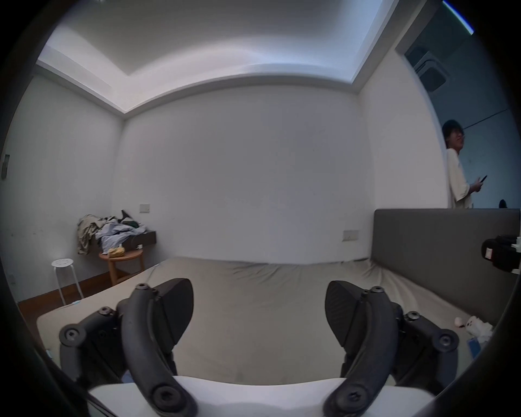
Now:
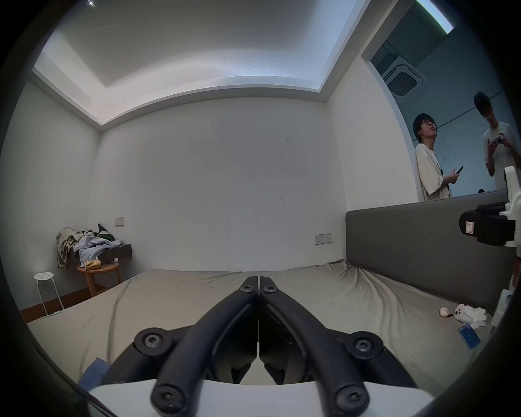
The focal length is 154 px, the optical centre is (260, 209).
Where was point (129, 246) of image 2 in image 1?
[154, 233]
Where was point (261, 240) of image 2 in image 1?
[290, 232]
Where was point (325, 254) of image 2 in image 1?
[351, 250]
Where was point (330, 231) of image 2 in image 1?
[358, 228]
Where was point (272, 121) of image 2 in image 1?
[303, 111]
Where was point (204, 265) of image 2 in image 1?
[230, 254]
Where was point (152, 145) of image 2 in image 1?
[178, 132]
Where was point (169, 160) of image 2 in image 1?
[197, 148]
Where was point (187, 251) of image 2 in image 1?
[214, 240]
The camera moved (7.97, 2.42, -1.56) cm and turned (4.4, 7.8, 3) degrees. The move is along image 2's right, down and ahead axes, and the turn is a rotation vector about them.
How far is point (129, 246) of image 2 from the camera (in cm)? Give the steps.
Same point in image 1: (154, 233)
Lens distortion: too large to triangulate
Depth ≈ 123.6 cm
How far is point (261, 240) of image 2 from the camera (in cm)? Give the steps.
Same point in image 1: (290, 232)
Lens distortion: small
With the camera's turn undone = (290, 232) rotated by (-4.4, -7.8, -3) degrees = (270, 243)
Shift in x = 270 − 261 = 9 px, too small to triangulate
Depth ≈ 135.3 cm
